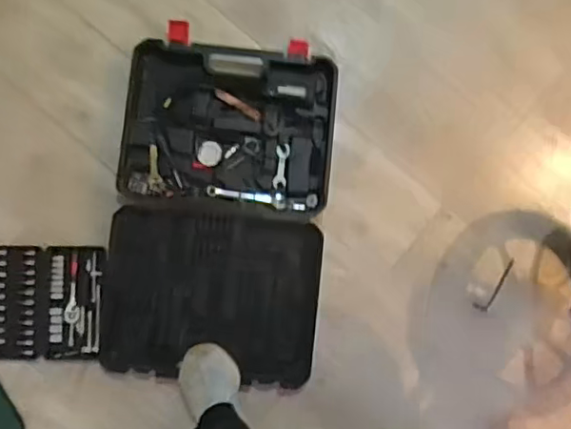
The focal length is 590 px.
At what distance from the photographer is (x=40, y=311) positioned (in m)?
1.161

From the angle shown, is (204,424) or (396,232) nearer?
(204,424)

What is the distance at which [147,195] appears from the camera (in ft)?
3.727

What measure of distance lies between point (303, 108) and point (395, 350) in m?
0.521

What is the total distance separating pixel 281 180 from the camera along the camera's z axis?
1177 millimetres

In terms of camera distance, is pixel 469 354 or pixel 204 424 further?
pixel 469 354

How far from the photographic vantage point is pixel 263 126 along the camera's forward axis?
1.175 metres

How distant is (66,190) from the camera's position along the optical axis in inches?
46.15

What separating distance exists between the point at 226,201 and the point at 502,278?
0.587 metres

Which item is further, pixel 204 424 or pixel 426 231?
pixel 426 231

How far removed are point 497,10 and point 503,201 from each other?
1.231 feet

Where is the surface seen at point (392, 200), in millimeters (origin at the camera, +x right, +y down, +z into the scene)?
(219, -28, 1203)

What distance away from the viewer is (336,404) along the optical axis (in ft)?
3.896

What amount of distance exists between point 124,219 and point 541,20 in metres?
0.913

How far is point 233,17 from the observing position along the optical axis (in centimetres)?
119.1

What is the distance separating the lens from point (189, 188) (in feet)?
3.863

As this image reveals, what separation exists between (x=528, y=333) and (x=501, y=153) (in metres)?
0.373

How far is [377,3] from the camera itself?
1178 mm

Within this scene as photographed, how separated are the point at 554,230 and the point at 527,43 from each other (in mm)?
381

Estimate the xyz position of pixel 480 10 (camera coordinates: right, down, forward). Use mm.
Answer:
(380, -399, 1151)

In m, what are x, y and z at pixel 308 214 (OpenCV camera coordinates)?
(0.046, 0.001, 1.163)
